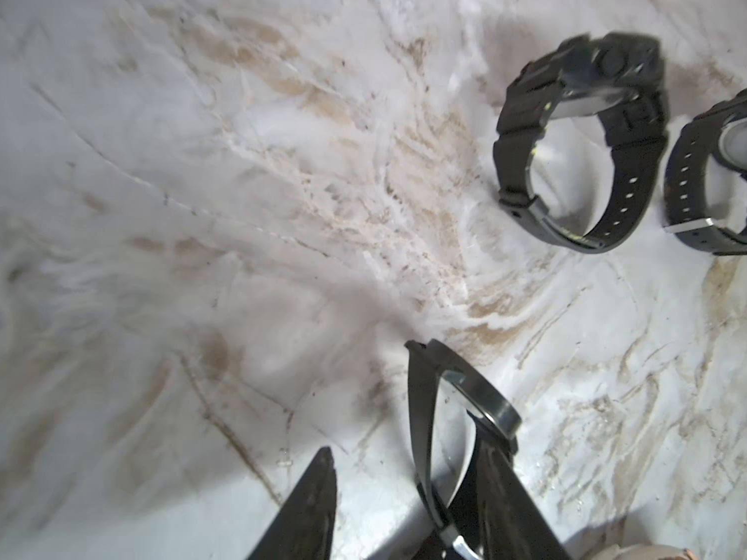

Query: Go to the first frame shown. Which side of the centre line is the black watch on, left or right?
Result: right
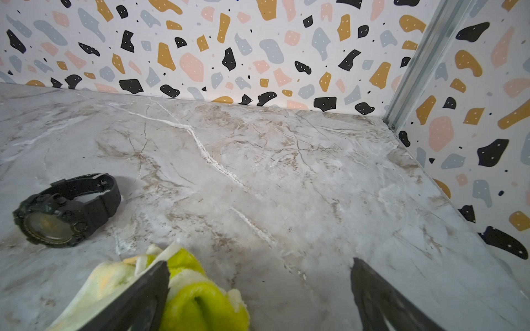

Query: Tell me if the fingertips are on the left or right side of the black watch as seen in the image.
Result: right
